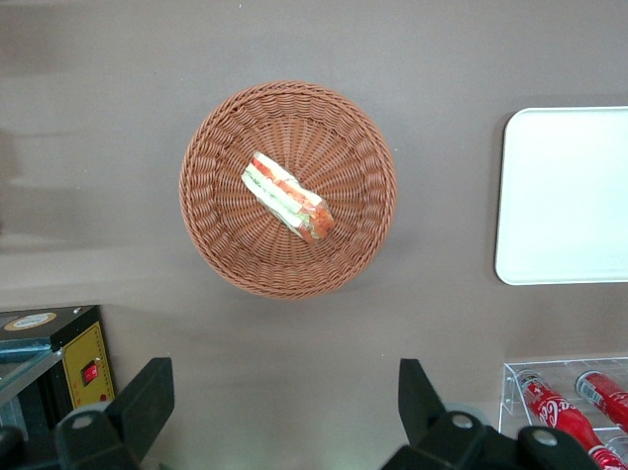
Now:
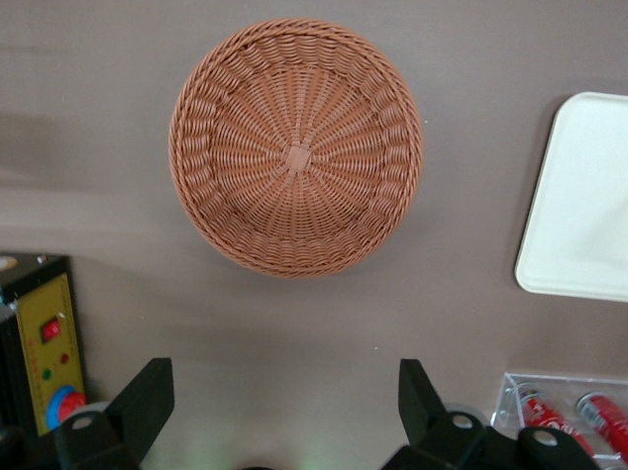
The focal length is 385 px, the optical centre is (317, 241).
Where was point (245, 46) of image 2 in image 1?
[235, 108]
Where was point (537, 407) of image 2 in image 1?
[536, 390]
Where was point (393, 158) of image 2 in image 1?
[372, 184]
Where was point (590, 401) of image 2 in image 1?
[587, 379]
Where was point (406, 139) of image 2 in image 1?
[380, 166]
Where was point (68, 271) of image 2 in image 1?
[100, 319]
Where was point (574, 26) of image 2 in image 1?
[505, 57]
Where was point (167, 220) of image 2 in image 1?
[183, 262]
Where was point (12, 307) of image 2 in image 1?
[58, 353]
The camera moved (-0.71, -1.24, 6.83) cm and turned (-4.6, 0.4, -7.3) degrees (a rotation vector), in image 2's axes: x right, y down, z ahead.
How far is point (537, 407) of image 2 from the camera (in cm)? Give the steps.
Match in image 1: (536, 390)
Lens distortion: small
With the camera's turn undone = (536, 390) rotated by (4.6, -0.4, 7.3) degrees = (508, 380)
Disparity in x = 508 - 537 = -29 px
Pixels from centre = 508 - 317 = 191 px
Depth = (focal length · move right - pixels from centre · move ahead) / disparity = (385 · (-0.71) - 191 · 6.83) / (-29) = (-273.35 - 1304.53) / (-29) = -1577.88 / (-29) = 54.4 cm
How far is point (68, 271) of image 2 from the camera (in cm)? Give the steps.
Match in image 1: (100, 319)
Lens distortion: small
With the camera's turn undone = (100, 319) rotated by (4.6, -0.4, 7.3) degrees = (92, 260)
Disparity in x = 92 - 68 = 24 px
Pixels from centre = 92 - 317 = -225 px
Depth = (focal length · move right - pixels from centre · move ahead) / disparity = (385 · (-0.71) - (-225) · 6.83) / 24 = (-273.35 - (-1536.75)) / 24 = 1263.4 / 24 = 52.6 cm
